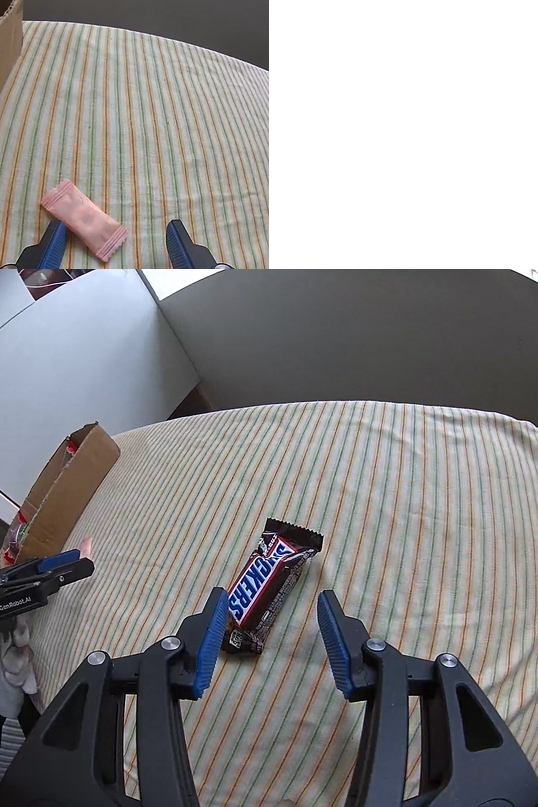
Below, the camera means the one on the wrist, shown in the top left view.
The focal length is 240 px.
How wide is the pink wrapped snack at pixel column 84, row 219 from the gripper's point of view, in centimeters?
2.0 cm, roughly.
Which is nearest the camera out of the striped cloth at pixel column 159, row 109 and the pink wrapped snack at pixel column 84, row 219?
I'd say the pink wrapped snack.
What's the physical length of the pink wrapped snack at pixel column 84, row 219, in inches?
It comes to about 1.9 in.
